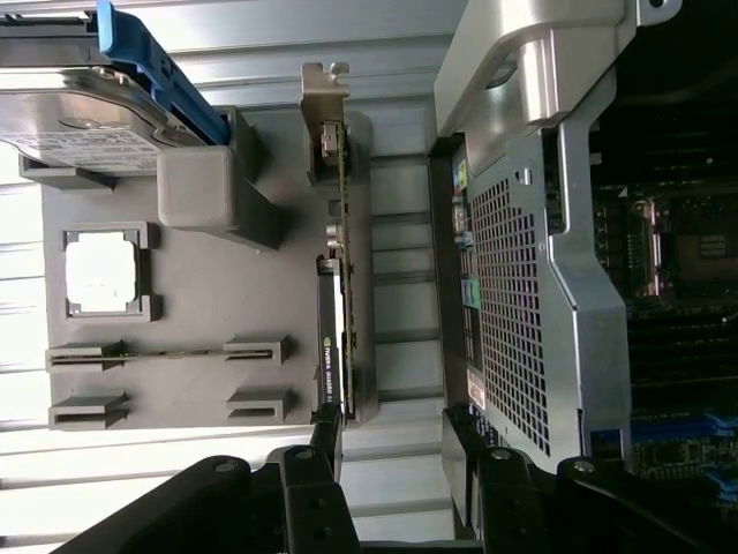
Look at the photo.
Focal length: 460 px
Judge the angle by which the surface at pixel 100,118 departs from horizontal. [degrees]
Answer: 89
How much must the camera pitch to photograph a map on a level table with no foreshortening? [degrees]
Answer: 3
